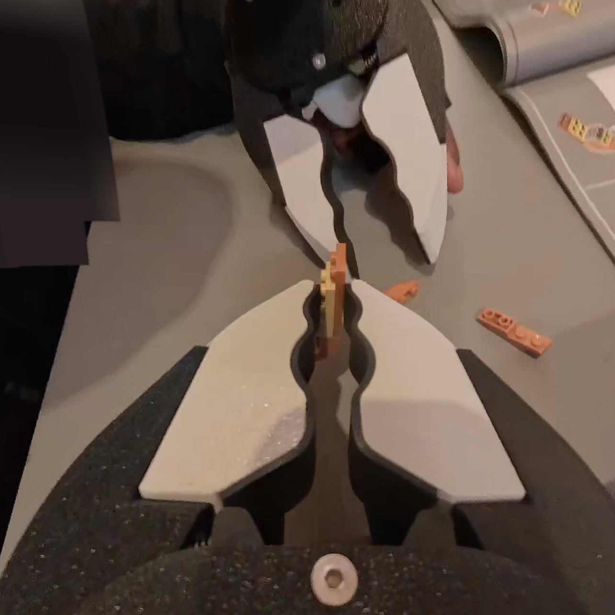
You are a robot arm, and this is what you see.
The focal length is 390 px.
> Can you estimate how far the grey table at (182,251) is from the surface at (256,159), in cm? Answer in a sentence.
The actual distance between the surface at (256,159) and the grey table at (182,251) is close to 10.0 cm.
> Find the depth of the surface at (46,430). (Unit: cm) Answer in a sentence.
The distance between the camera and the surface at (46,430) comes out to 22.6 cm.
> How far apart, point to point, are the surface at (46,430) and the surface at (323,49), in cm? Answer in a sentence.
The actual distance between the surface at (46,430) and the surface at (323,49) is close to 24.4 cm.
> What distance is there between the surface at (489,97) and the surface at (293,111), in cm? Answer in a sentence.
The actual distance between the surface at (489,97) and the surface at (293,111) is close to 15.9 cm.
